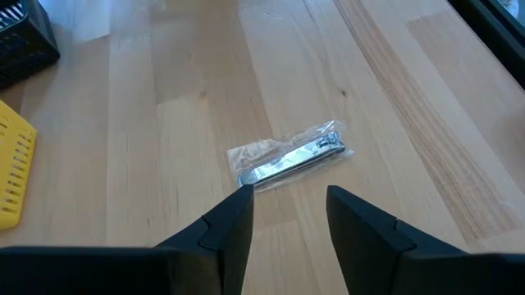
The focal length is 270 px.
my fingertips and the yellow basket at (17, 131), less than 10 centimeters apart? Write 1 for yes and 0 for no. 0
